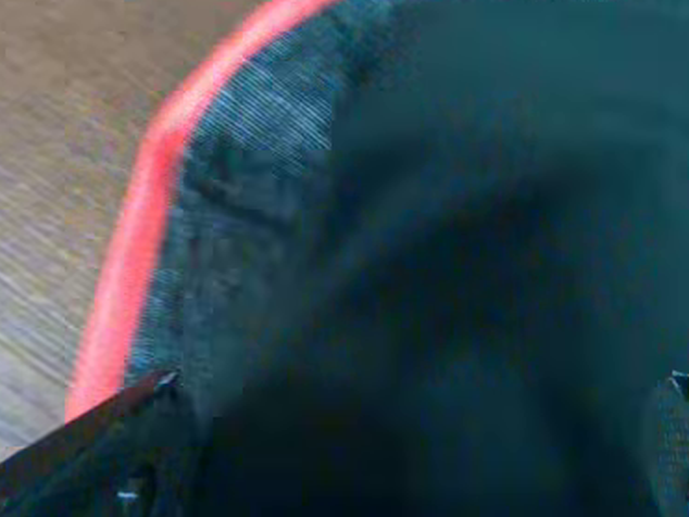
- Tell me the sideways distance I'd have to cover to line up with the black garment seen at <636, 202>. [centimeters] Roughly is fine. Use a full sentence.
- Seen from the wrist camera, the black garment seen at <636, 202> is offset from the fingertips by 6 centimeters to the right.
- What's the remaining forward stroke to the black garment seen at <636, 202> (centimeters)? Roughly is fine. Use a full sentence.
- Measured along the approach axis, the fingertips are short of the black garment seen at <636, 202> by 8 centimeters.
